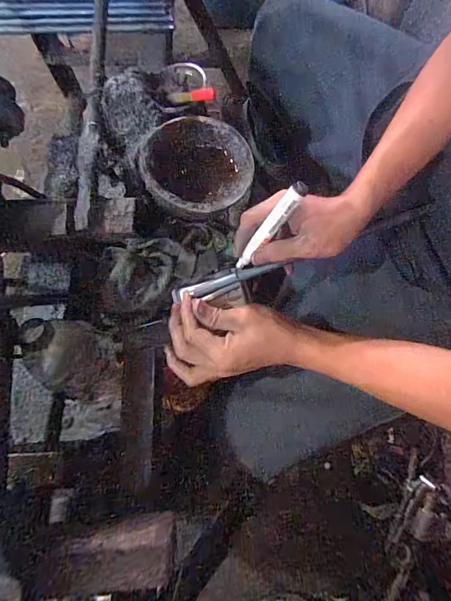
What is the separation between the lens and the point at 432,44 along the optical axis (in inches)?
27.33

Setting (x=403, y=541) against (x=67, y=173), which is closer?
(x=67, y=173)

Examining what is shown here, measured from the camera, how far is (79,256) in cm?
42.3

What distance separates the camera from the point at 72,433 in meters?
0.732

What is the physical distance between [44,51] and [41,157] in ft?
1.405

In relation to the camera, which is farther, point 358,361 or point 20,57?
point 20,57

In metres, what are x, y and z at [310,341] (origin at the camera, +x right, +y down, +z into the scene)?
(0.091, 0.037, 0.385)

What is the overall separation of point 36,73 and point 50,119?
0.514 feet

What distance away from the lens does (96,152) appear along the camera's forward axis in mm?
388

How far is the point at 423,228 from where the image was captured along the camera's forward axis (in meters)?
0.385

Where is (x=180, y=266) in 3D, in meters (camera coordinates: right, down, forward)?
(-0.049, -0.046, 0.431)

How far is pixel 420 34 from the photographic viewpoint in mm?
729

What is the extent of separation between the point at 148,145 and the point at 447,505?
114.2 cm

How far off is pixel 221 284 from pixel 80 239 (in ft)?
0.527

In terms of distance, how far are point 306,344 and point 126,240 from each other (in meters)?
0.228

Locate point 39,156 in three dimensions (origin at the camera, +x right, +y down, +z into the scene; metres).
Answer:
(-0.590, -0.477, 1.172)

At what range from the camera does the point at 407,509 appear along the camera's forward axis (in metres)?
0.953

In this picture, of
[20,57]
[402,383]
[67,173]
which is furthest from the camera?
[20,57]

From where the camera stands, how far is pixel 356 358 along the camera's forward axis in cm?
37.4

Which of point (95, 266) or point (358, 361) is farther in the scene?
point (95, 266)

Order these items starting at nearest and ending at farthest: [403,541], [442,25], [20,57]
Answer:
[442,25], [403,541], [20,57]

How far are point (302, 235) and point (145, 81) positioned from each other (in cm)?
27.3

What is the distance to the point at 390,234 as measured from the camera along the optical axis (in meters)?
0.402
